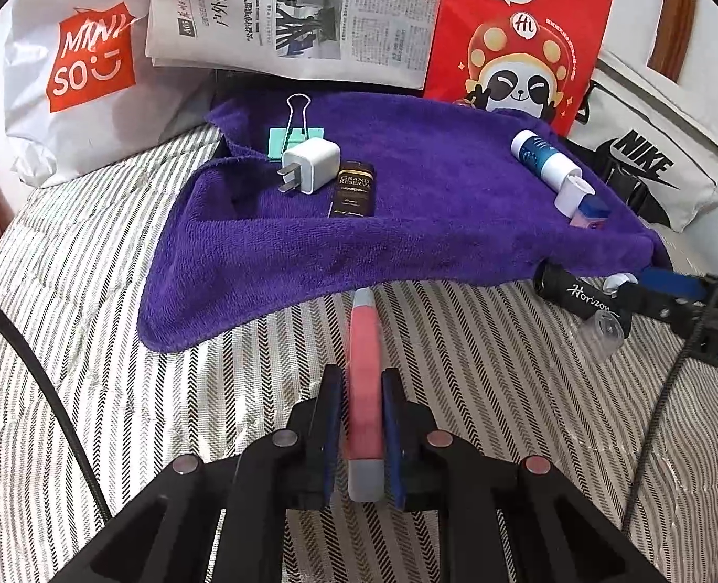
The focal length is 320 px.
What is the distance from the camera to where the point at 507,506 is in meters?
0.062

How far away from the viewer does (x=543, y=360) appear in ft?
0.468

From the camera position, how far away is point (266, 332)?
0.448 feet

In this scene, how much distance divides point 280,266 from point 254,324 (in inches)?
1.14

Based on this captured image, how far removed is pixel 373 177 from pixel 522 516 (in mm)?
200

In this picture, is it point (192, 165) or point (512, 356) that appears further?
point (192, 165)

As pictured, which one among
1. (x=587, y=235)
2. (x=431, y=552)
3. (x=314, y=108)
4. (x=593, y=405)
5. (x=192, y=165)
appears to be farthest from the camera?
(x=314, y=108)

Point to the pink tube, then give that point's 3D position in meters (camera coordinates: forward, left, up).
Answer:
[364, 351], at (0.120, -0.002, -0.023)

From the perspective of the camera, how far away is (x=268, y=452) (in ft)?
0.231

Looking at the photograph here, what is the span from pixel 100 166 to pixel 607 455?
43.2 cm

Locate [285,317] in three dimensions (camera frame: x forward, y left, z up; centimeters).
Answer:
(14.2, 3.3, -1.2)

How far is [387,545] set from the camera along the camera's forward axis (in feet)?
0.283

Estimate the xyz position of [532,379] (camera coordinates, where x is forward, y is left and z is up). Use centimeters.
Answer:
(13.6, -8.3, -4.2)

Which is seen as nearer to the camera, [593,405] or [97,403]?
[97,403]

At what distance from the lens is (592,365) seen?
0.470 feet

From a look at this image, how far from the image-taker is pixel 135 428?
0.100m

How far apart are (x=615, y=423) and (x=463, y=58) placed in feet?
1.112

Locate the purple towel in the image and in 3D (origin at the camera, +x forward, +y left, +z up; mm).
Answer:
(418,225), at (140, -26, 29)

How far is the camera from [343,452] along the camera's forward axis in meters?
0.110
